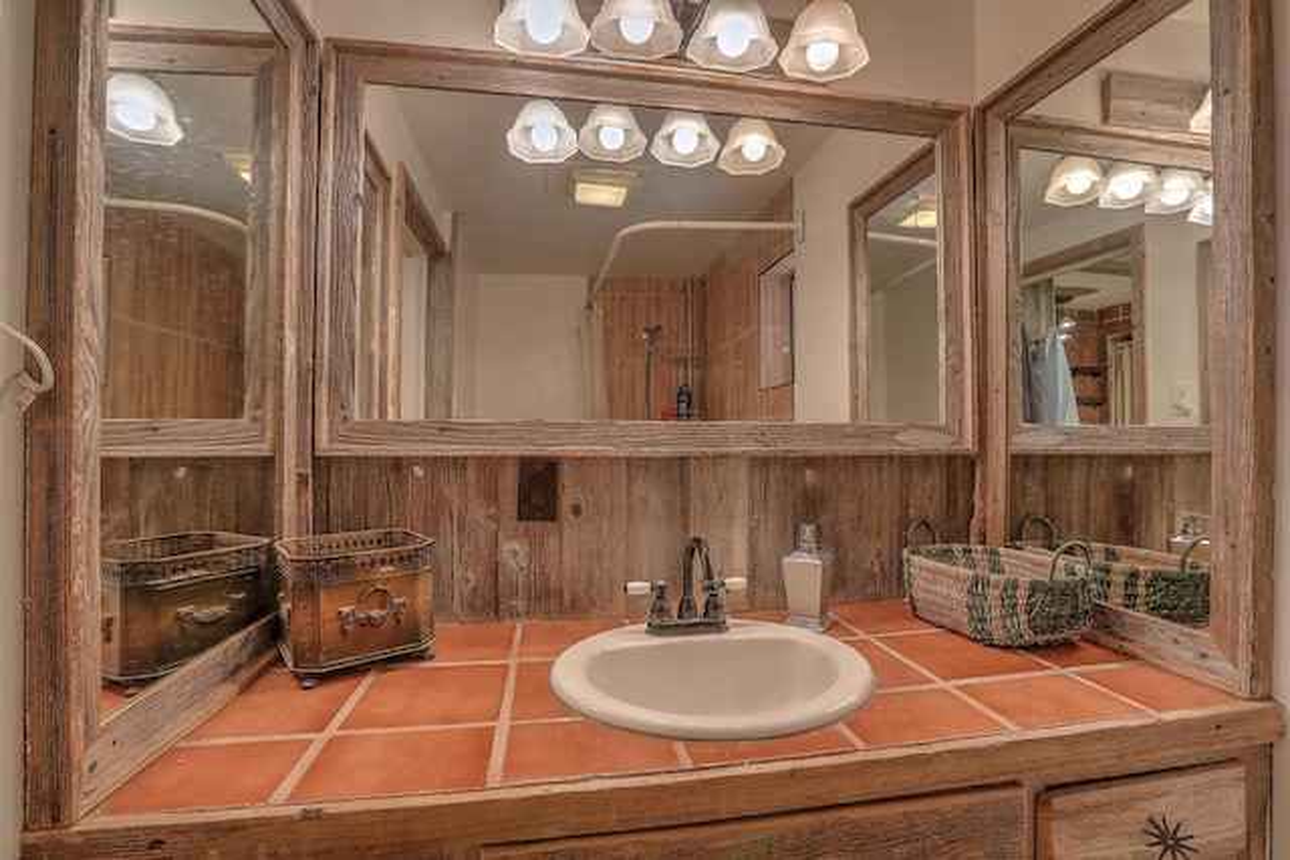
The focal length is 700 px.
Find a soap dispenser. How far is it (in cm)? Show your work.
Pixel: (809, 583)
Edge pixels: (807, 524), (809, 629)
Span in the image = √((809 - 807)² + (629 - 524)²) = 105 px
Physical span ≈ 17.5 cm
Depth = focal length · physical span / span in the image = 700 · 17.5 / 105 = 116.7 cm
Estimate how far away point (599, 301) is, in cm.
122.7
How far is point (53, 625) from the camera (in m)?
0.671
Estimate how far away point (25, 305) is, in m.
0.668
